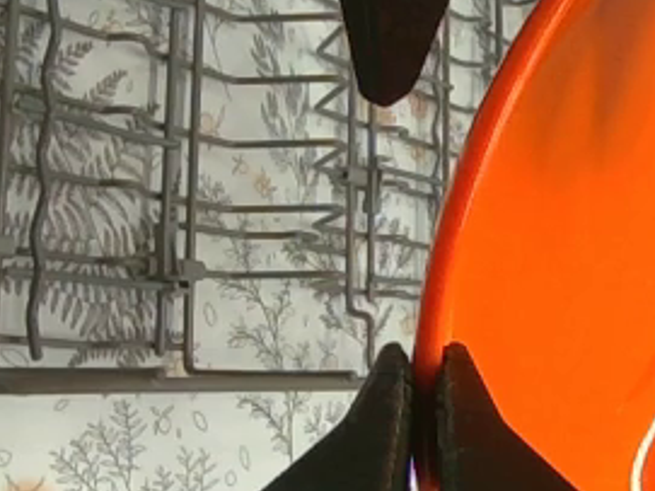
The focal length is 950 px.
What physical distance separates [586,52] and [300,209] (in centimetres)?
31.5

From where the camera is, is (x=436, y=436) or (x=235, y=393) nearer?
(x=436, y=436)

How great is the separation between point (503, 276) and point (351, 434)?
59 mm

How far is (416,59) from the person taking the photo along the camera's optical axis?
0.192 m

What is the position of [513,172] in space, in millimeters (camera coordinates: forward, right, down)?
(147, 29, -11)

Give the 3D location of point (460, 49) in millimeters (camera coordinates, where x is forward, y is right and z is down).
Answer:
(573, 81, -119)

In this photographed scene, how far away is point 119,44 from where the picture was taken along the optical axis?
0.389 metres

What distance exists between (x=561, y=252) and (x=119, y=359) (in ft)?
0.825

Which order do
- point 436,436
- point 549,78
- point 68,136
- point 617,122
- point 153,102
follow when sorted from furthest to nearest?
point 153,102 → point 68,136 → point 617,122 → point 549,78 → point 436,436

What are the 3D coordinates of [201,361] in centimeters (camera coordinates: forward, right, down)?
(41.4, -5.2, 4.9)

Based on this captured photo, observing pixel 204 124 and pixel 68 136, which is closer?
pixel 68 136

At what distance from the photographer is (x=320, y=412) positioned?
18.40 inches

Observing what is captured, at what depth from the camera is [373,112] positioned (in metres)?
0.502

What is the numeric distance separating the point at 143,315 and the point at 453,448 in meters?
0.305

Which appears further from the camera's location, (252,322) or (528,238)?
(252,322)

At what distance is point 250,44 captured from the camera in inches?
17.46

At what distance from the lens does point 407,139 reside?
52.5 centimetres

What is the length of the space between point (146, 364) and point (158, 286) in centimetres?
3.1

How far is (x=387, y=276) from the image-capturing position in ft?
1.670

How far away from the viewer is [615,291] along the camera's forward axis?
0.183 m

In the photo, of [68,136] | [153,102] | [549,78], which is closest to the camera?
[549,78]

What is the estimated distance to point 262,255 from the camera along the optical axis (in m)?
0.442

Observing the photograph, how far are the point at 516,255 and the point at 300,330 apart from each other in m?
0.310
